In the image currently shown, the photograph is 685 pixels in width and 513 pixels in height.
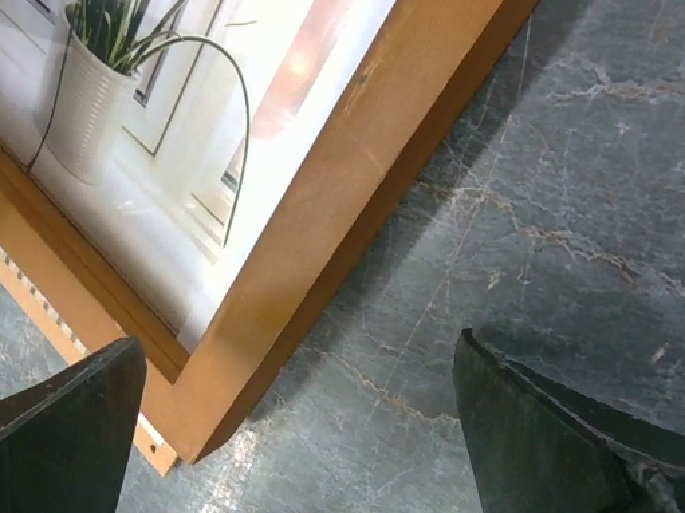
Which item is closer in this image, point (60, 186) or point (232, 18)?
point (232, 18)

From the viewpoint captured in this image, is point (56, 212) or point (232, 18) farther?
point (56, 212)

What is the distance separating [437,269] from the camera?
0.155 metres

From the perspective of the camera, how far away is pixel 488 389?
0.400ft

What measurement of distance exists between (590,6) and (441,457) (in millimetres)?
118

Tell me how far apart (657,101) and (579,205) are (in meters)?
0.026

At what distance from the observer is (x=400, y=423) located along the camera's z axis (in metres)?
0.168

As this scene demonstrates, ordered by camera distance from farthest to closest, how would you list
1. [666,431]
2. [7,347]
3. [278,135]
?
[7,347]
[278,135]
[666,431]

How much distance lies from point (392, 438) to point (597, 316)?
68mm

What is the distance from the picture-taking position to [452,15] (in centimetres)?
12.7

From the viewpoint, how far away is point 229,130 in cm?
17.5

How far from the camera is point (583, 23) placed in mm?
130

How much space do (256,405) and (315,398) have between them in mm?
21

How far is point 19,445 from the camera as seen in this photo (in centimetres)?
8.0

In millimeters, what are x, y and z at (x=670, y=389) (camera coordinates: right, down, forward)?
(73, 30, 133)

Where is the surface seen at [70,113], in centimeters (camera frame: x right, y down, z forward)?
(-10.0, -5.3, 20.9)

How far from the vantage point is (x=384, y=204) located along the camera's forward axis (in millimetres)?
149

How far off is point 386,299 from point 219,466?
0.099 m

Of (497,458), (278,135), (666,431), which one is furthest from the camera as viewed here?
(278,135)

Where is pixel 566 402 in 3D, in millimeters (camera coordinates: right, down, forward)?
(38, 25, 99)

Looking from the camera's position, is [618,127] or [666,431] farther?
[618,127]

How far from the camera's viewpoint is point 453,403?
0.159 metres

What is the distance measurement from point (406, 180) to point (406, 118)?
19 millimetres
